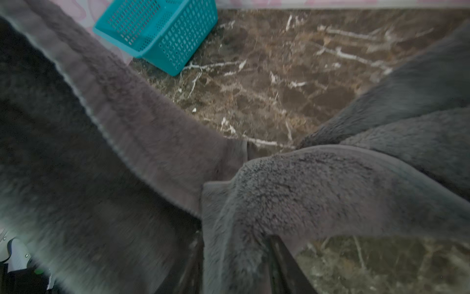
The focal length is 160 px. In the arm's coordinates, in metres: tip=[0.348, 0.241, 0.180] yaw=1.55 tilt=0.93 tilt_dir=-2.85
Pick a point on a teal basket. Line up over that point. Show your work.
Teal basket: pixel (173, 34)
Where the gripper would land: (275, 229)
Error right in the picture ≈ -0.169 m
Error up in the picture ≈ 0.363 m
Picture right, in the arm's axes = (cos(yaw), sin(yaw)) = (cos(1.55), sin(1.55)) = (0.021, 1.000)
Picture up, in the arm's axes = (-sin(yaw), cos(yaw)) = (-1.000, 0.021)
Move = error right × picture right + error up × picture up = -0.169 × (0.021, 1.000) + 0.363 × (-1.000, 0.021) = (-0.367, -0.161) m
Goal = tip + move = (0.348, 0.241) + (-0.367, -0.161) = (-0.019, 0.080) m
Distance to move = √((-0.367)² + (-0.161)²) = 0.401 m
Already lined up (within 0.02 m)? 0.401 ≥ 0.02, so no
